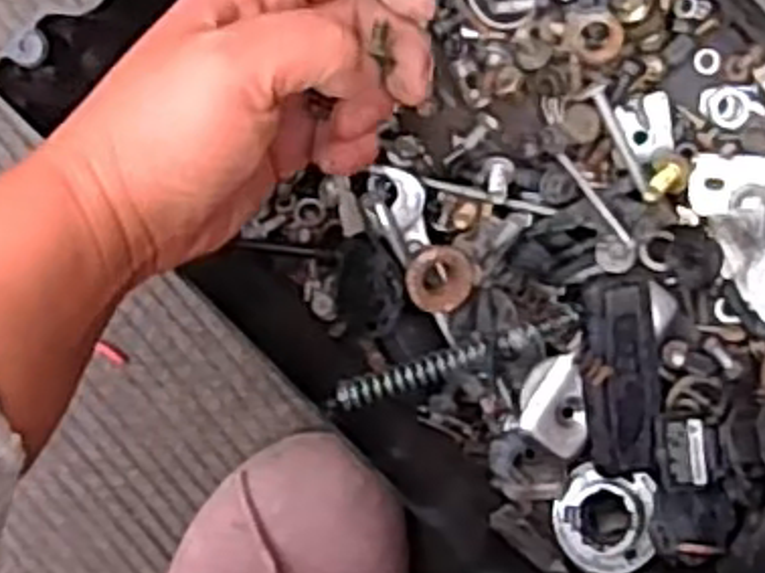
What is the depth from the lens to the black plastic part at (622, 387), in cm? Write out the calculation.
Edges: (613, 276), (630, 475)
Real size across the view ≈ 7.9 cm
Apparent size = √((630 - 613)² + (475 - 276)²) = 200 px
Focal length ≈ 1130 px
Depth = focal length · real size / apparent size = 1130 · 7.9 / 200 = 44.6 cm
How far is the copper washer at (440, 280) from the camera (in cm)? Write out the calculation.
Edges: (404, 280), (477, 280)
Real size across the view ≈ 2.8 cm
Apparent size = 477 - 404 = 73 px
Depth = focal length · real size / apparent size = 1130 · 2.8 / 73 = 43.3 cm
